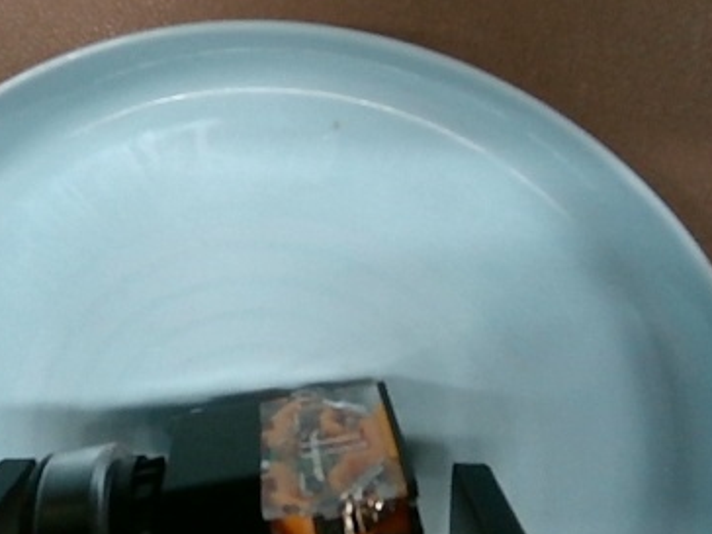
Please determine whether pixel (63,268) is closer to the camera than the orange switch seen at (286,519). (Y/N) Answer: N
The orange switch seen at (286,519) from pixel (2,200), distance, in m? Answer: approx. 0.079 m
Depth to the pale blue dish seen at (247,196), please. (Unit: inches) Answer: approx. 5.6 in
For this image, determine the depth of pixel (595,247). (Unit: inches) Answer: approx. 5.4 in
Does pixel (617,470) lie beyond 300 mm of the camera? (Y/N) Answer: N
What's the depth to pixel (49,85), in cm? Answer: approx. 12.3 cm
